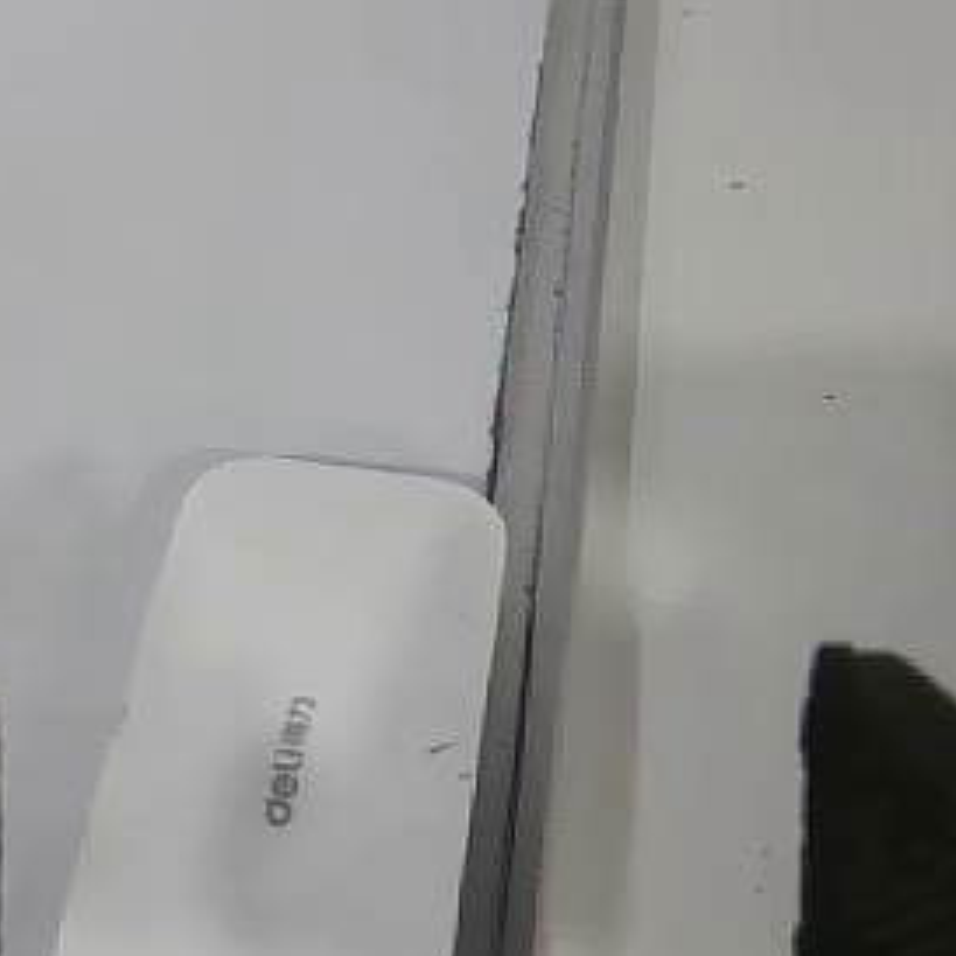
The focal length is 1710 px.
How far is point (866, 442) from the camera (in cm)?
38.0
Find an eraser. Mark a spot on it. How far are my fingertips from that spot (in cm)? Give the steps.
Where the fingertips would meet: pixel (394, 769), depth ≈ 12.1 cm
Eraser: pixel (274, 842), depth ≈ 28.2 cm
Ahead = object depth - fingertip depth = 28.2 - 12.1 = 16.1 cm
Right of the fingertips ≈ -2.1 cm
Down from the fingertips ≈ 4.6 cm
Distance = √(ahead² + right² + down²) = √(16.1² + (-2.1)² + 4.6²) = 16.9 cm
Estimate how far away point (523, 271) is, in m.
0.397
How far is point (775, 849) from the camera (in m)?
0.327
